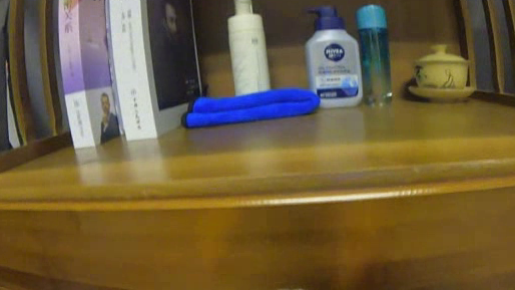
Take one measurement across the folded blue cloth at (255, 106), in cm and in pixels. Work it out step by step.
Physical size ≈ 13.2 cm
Edge pixels: (186, 114), (319, 99)
Size in pixels = √((319 - 186)² + (114 - 99)²) = 134 px
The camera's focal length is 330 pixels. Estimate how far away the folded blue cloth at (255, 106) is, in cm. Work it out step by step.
Distance = focal length × physical size / size in pixels = 330 × 13.2 / 134 = 32.5 cm
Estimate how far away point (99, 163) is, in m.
0.211
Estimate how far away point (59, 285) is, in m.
0.168
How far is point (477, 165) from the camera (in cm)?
13.1
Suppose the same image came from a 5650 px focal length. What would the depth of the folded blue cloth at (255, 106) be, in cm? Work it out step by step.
Distance = focal length × physical size / size in pixels = 5650 × 13.2 / 134 = 556.6 cm
